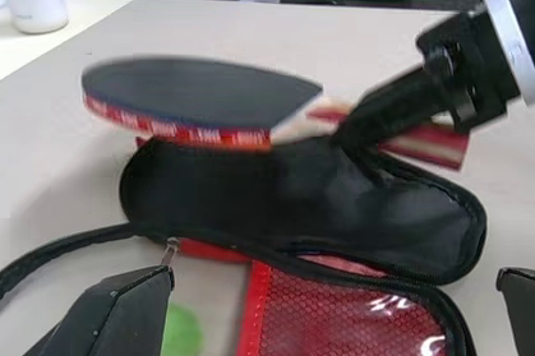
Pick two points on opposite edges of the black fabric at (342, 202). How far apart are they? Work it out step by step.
True span ≈ 26.5 cm
Edge pixels: (131, 160), (484, 231)
Span in pixels = √((484 - 131)² + (231 - 160)²) = 360 px
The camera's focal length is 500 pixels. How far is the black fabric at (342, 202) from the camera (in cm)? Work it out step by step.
Distance from the camera = focal length × true span / span in pixels = 500 × 26.5 / 360 = 36.8 cm
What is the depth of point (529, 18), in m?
0.243
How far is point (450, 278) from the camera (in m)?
0.291
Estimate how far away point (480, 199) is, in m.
0.359
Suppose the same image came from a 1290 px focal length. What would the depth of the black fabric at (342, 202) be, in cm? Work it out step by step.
Distance from the camera = focal length × true span / span in pixels = 1290 × 26.5 / 360 = 95.0 cm
